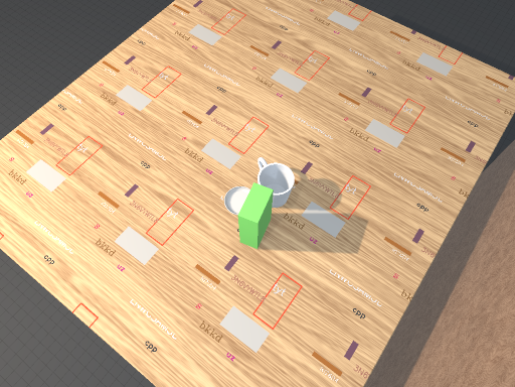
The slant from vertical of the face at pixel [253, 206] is 90 degrees.
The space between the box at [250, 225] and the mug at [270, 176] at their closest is 2.2cm.
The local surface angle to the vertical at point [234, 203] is 90 degrees.
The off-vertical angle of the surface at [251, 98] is 90 degrees.
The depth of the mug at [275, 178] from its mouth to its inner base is 7.8cm.
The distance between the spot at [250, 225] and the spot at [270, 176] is 19.0cm.
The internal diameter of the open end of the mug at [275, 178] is 7.4cm.
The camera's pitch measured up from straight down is 28 degrees.
